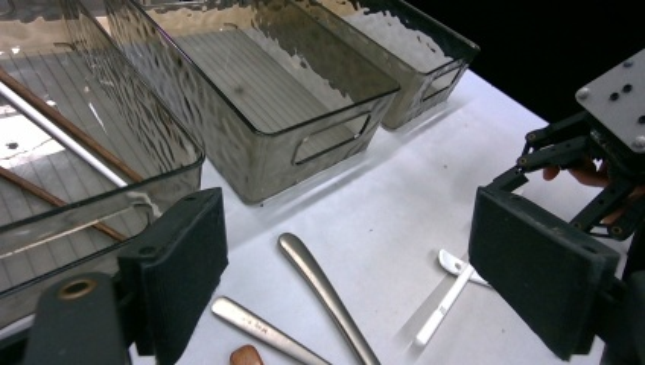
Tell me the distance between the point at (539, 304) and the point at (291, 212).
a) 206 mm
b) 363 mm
a
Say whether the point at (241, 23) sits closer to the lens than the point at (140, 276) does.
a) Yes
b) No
b
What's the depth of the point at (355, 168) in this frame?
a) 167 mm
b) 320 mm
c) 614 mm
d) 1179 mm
b
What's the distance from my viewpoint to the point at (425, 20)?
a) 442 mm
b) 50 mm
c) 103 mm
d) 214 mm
a
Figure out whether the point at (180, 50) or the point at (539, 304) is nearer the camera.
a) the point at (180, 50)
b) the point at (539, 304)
b
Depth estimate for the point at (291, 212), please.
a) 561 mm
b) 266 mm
b
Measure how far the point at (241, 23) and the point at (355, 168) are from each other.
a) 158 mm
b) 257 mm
b
